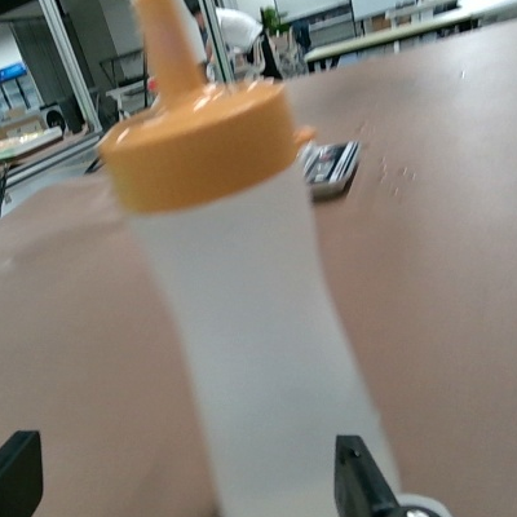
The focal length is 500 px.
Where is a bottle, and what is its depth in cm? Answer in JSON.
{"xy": [206, 176], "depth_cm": 11.5}
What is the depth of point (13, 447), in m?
0.136
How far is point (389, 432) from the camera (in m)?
0.221
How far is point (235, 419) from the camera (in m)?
0.153
